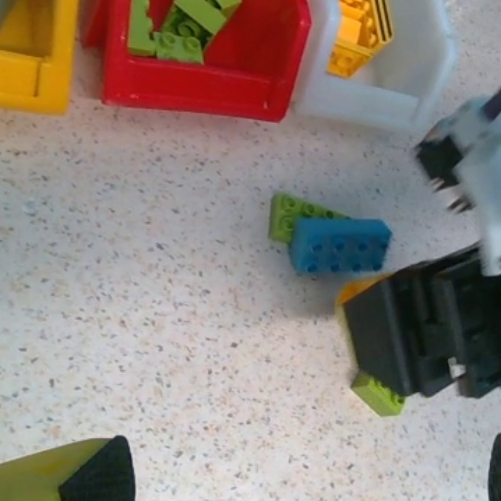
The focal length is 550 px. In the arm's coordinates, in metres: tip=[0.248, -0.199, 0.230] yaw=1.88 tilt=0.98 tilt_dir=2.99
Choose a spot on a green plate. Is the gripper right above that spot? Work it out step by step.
Green plate: pixel (289, 214)
Going straight down, the gripper lands at: (69, 470)
Offset right in the image ≈ 0.114 m
Offset up in the image ≈ 0.166 m
Image right, in the arm's axes = (cos(yaw), sin(yaw)) = (cos(1.88), sin(1.88)) = (-0.304, 0.953)
Image up, in the arm's axes = (-sin(yaw), cos(yaw)) = (-0.953, -0.304)
Move = offset right × image right + offset up × image up = 0.114 × (-0.304, 0.953) + 0.166 × (-0.953, -0.304) = (-0.193, 0.058) m
Target = tip + move = (0.248, -0.199) + (-0.193, 0.058) = (0.055, -0.141) m
Length of the move = √((-0.193)² + 0.058²) = 0.202 m
Lined up (within 0.02 m)? 0.202 ≥ 0.02, so no
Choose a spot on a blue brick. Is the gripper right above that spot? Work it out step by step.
Blue brick: pixel (341, 246)
Going straight down, the gripper lands at: (69, 470)
Offset right in the image ≈ 0.142 m
Offset up in the image ≈ 0.142 m
Image right, in the arm's axes = (cos(yaw), sin(yaw)) = (cos(1.88), sin(1.88)) = (-0.304, 0.953)
Image up, in the arm's axes = (-sin(yaw), cos(yaw)) = (-0.953, -0.304)
Move = offset right × image right + offset up × image up = 0.142 × (-0.304, 0.953) + 0.142 × (-0.953, -0.304) = (-0.178, 0.092) m
Target = tip + move = (0.248, -0.199) + (-0.178, 0.092) = (0.070, -0.107) m
Length of the move = √((-0.178)² + 0.092²) = 0.200 m
Lined up (within 0.02 m)? 0.200 ≥ 0.02, so no
